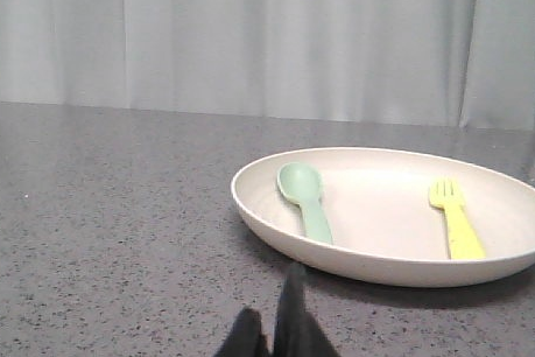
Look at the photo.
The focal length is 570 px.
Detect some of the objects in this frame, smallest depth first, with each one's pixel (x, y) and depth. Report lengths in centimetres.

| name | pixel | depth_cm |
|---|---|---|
| green plastic spoon | [300, 183] | 44.4 |
| yellow plastic fork | [445, 194] | 45.7 |

